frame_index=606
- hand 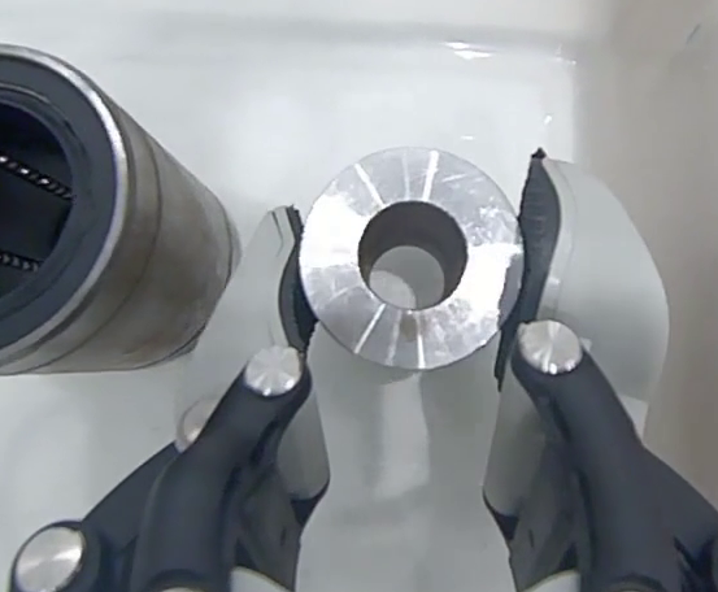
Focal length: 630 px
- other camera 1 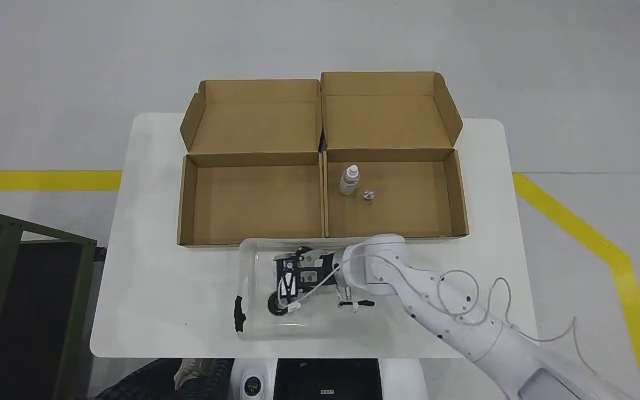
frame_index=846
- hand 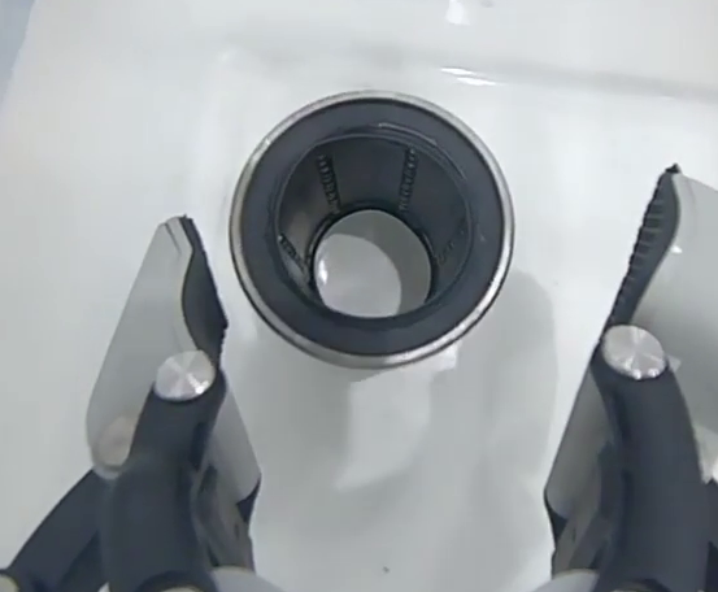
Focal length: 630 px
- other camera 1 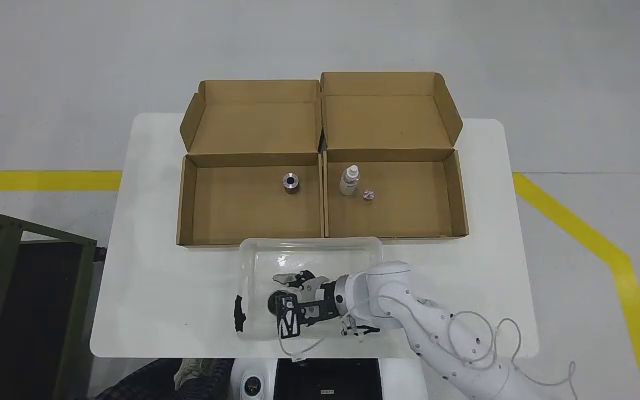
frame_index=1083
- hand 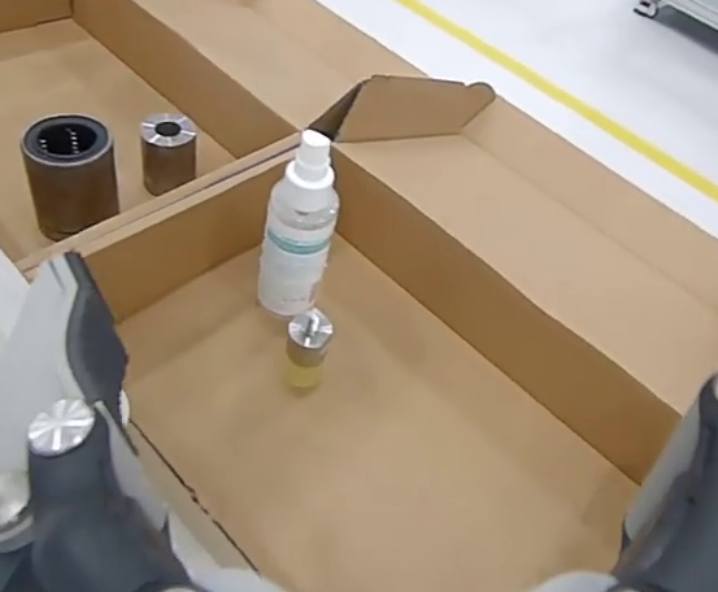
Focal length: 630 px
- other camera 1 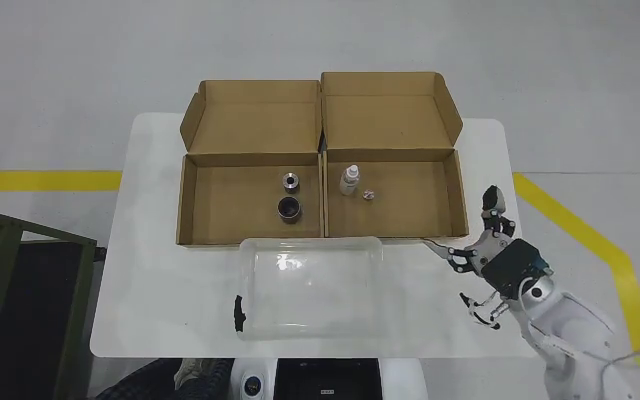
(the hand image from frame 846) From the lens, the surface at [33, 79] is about 11.4cm away.
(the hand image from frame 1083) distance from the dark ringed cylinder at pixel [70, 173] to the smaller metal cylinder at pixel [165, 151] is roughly 7.6cm
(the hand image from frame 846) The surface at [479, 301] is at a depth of 11.0cm.
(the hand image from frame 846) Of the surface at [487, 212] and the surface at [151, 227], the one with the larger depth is the surface at [151, 227].
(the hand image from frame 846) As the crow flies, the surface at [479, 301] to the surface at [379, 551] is 9.5cm.
